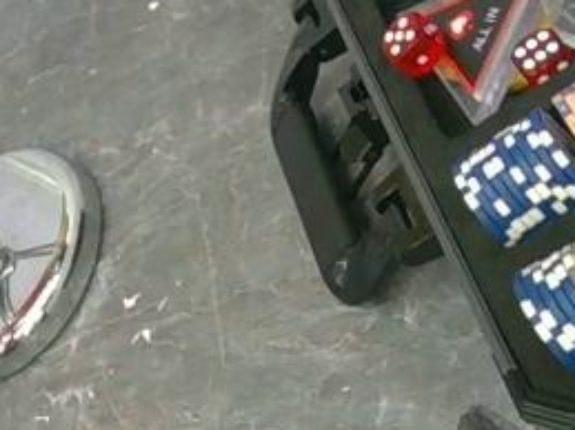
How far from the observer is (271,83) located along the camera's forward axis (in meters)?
0.511

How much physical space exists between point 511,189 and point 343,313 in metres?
0.118

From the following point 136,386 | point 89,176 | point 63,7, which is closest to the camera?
point 136,386

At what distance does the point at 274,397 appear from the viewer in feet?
1.366

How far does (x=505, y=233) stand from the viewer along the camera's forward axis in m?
0.328

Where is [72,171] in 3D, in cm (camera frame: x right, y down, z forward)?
(-12.4, -2.4, 54.9)

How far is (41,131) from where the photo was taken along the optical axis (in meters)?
0.607

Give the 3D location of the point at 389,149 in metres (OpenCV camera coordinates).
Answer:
(0.043, -0.027, 0.425)

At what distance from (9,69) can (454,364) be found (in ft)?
1.358

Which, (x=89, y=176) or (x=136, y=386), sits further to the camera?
(x=89, y=176)

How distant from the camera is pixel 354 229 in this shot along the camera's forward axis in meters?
0.409

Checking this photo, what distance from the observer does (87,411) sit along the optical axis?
0.474 metres

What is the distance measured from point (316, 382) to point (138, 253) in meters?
0.142

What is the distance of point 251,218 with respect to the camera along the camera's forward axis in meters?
0.474

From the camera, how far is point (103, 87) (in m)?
0.590

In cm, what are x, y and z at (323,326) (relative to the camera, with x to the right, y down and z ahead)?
(1.5, 5.0, 42.1)

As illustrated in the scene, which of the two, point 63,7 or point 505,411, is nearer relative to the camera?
point 505,411

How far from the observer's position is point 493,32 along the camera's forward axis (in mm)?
373

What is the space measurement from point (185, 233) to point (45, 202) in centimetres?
9.6

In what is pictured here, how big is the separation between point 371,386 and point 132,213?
191 millimetres

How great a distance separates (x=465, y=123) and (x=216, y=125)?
18.2 centimetres

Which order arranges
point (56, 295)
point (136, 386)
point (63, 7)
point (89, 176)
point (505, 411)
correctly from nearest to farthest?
point (505, 411), point (136, 386), point (56, 295), point (89, 176), point (63, 7)
